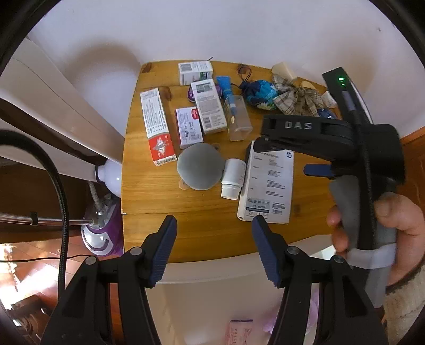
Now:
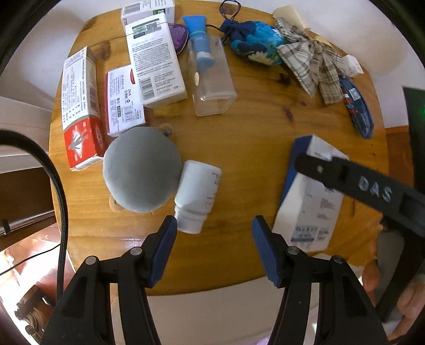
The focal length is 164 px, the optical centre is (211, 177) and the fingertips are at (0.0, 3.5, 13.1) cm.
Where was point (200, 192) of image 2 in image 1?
[236, 174]
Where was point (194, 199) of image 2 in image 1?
[233, 178]
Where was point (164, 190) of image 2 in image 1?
[216, 174]
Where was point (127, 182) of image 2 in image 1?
[194, 172]
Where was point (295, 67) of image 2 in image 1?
[284, 110]
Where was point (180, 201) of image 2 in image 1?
[225, 179]
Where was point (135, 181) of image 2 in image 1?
[199, 171]
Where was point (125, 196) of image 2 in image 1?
[192, 179]
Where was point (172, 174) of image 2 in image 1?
[220, 168]
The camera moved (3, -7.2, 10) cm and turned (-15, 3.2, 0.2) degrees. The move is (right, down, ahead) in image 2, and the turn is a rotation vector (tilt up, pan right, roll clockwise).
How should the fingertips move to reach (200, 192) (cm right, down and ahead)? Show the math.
Match in image 1: (236, 174)
Lens distortion: small
Corrected for the turn = (236, 174) rotated by (15, -3.2, -0.2) degrees = (227, 130)
Disparity in y = 130 - 192 = -62 px
Pixels from centre = 130 - 177 = -47 px
Depth = (focal length * move down - pixels from centre * move ahead) / disparity = (164 * (-7.2) - (-47) * 10) / (-62) = (-1180.8 - (-470)) / (-62) = -710.8 / (-62) = 11.5 cm
Right of the camera = (x - centre x) * depth / focal length = (200 - 211) * 11.5 / 164 = -0.8 cm
Down from the camera = (y - centre y) * depth / focal length = (192 - 177) * 11.5 / 164 = 1.1 cm
From the fingertips = (right, down, depth) - fingertips = (-0.8, 1.1, 11.5) - (0.0, 3.5, 13.1) = (-0.8, -2.4, -1.6) cm
Between the fingers? no
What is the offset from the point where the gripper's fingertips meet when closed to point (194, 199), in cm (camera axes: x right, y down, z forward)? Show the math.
Match in image 1: (233, 178)
Lens distortion: small
Corrected for the turn = (233, 178) rotated by (15, -3.2, -0.2) degrees = (224, 134)
Disparity in y = 134 - 199 = -65 px
Pixels from centre = 134 - 177 = -43 px
Depth = (focal length * move down - pixels from centre * move ahead) / disparity = (164 * (-7.2) - (-43) * 10) / (-65) = (-1180.8 - (-430)) / (-65) = -750.8 / (-65) = 11.6 cm
Right of the camera = (x - centre x) * depth / focal length = (194 - 211) * 11.6 / 164 = -1.2 cm
Down from the camera = (y - centre y) * depth / focal length = (199 - 177) * 11.6 / 164 = 1.6 cm
From the fingertips = (right, down, depth) - fingertips = (-1.2, 1.6, 11.6) - (0.0, 3.5, 13.1) = (-1.2, -1.9, -1.5) cm
Between the fingers? no
